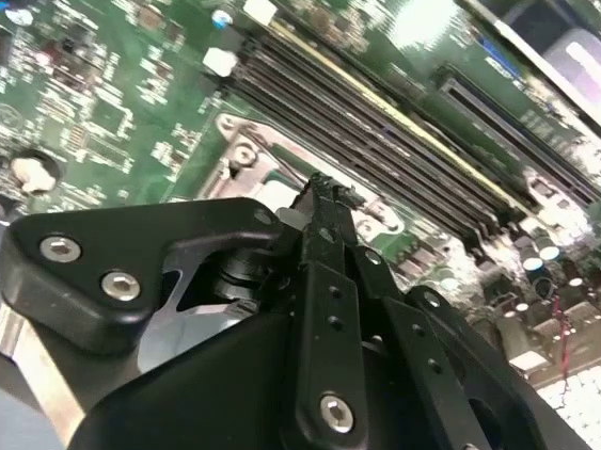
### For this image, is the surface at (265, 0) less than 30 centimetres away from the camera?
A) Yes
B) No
A

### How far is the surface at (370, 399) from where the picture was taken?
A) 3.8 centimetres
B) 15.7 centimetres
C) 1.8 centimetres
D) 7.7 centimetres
D

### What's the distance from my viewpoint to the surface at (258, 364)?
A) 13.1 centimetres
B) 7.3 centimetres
B

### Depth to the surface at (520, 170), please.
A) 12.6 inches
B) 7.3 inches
B

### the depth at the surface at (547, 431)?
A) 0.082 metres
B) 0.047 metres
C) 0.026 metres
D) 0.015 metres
A

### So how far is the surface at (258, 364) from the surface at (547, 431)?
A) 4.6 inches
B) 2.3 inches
B

